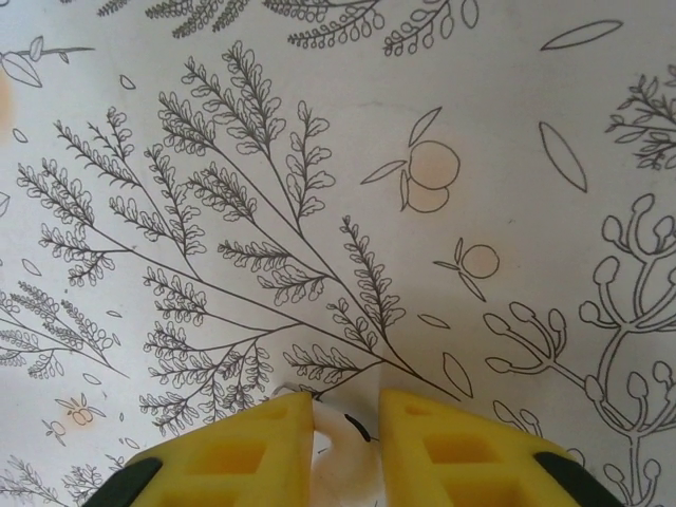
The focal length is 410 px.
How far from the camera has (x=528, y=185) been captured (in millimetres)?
72

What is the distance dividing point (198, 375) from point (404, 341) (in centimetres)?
5.7

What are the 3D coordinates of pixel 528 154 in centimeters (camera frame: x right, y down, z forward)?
(3.2, -1.7, 7.1)

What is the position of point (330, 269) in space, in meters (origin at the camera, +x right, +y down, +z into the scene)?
(-0.002, 0.004, 0.089)

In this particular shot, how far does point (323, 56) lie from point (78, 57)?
0.06 metres

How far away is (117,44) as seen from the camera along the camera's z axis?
0.09 m

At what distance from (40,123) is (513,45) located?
0.353 feet

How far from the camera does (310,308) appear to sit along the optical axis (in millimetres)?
93

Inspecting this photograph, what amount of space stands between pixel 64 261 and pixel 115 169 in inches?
1.35

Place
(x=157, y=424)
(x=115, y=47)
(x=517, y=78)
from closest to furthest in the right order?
(x=517, y=78), (x=115, y=47), (x=157, y=424)

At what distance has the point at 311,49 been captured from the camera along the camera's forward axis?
3.01 inches

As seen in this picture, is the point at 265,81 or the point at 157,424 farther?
the point at 157,424

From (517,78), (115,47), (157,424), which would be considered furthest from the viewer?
(157,424)

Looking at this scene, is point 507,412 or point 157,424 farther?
point 157,424

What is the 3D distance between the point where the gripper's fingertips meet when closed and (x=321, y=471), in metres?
0.02

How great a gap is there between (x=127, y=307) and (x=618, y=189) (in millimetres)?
115

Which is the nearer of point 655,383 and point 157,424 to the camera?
point 655,383

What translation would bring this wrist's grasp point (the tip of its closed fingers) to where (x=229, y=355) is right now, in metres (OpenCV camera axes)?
(-0.029, -0.010, 0.011)

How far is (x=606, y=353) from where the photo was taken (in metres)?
0.08

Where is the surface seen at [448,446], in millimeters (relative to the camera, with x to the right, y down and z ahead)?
(19, 34, 72)

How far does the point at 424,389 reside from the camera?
0.298ft

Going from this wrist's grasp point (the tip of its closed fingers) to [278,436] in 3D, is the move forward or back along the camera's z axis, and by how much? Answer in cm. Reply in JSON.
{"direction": "back", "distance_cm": 2.3}

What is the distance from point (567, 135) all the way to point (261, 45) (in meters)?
0.06

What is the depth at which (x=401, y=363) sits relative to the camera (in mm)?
90

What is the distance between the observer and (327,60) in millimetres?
76

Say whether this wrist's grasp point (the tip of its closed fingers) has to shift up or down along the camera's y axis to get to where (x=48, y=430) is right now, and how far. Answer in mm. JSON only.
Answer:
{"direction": "down", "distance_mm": 24}

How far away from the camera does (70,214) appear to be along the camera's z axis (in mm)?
106
